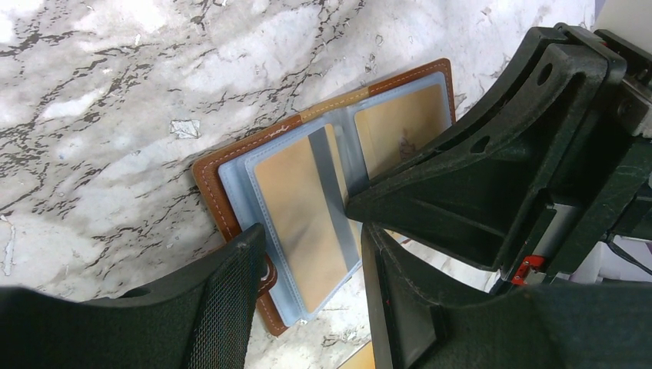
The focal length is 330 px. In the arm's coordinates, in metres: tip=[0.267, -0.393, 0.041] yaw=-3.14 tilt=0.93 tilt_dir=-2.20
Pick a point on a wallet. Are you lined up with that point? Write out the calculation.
Wallet: pixel (279, 181)
Spot straight below the gripper: (292, 222)
Error right in the picture ≈ -0.007 m
Error up in the picture ≈ 0.021 m
Picture right, in the arm's axes = (cos(yaw), sin(yaw)) = (cos(-3.14), sin(-3.14)) = (-1.000, -0.002)
Picture up, in the arm's axes = (-sin(yaw), cos(yaw)) = (0.002, -1.000)
Move = error right * picture right + error up * picture up = -0.007 * (-1.000, -0.002) + 0.021 * (0.002, -1.000) = (0.007, -0.021) m
New position = tip + move = (0.267, -0.393) + (0.007, -0.021) = (0.274, -0.414) m
Distance to move = sqrt(0.007^2 + (-0.021)^2) = 0.022 m
Lined up (within 0.02 m)? 0.022 >= 0.02, so no
